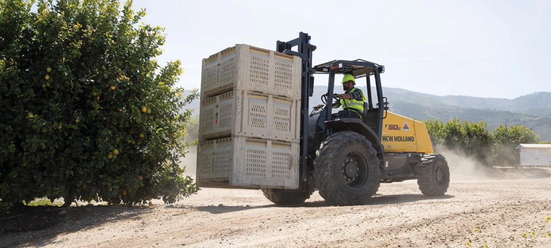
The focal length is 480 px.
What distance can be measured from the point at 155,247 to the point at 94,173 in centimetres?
301

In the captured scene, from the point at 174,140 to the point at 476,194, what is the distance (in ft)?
25.8

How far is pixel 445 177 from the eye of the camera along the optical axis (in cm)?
1238

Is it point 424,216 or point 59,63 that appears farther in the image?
point 59,63

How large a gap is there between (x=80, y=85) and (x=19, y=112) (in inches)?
38.2

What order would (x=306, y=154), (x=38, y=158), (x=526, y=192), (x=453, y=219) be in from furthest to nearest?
(x=526, y=192) > (x=306, y=154) > (x=38, y=158) > (x=453, y=219)

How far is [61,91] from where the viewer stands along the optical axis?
7.73m

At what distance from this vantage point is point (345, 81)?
10453 millimetres

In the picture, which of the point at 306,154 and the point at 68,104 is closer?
the point at 68,104

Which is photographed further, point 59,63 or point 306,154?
point 306,154

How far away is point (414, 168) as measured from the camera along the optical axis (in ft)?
39.3

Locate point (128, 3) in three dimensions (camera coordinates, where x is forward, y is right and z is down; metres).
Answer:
(8.81, -2.73, -2.24)

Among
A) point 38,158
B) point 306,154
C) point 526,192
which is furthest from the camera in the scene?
point 526,192

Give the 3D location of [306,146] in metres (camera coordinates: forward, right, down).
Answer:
(9.35, 0.61, 0.44)

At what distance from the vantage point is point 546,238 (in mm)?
5035

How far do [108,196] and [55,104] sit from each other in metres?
1.80

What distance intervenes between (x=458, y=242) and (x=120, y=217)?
5.04 m

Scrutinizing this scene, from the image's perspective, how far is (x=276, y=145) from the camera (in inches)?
343

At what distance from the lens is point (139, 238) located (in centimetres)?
617

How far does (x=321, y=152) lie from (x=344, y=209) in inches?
72.1

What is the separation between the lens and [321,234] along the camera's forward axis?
18.2 ft

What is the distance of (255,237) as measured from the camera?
5719 millimetres

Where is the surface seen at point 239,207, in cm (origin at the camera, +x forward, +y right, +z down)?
(860, -65, 151)
